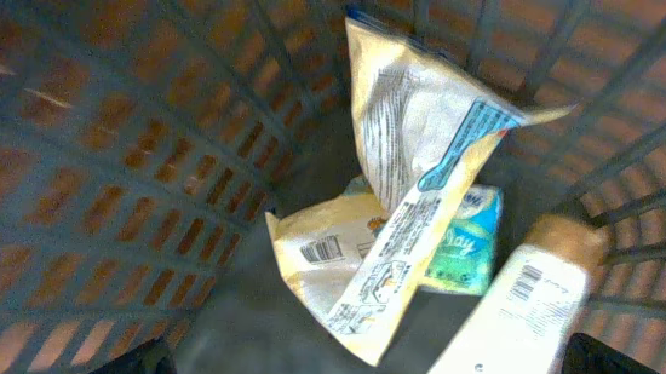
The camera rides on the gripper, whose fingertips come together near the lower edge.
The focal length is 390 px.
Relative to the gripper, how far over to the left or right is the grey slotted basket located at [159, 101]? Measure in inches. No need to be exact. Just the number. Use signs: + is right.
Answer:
-4
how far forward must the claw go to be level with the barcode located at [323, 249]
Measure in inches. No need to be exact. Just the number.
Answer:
6
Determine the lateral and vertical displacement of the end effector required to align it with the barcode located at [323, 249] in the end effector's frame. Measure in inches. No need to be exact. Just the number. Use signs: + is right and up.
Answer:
(-1, -2)
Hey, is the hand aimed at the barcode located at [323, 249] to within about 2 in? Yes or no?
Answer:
No
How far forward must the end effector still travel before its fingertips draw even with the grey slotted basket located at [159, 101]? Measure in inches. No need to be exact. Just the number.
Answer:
4
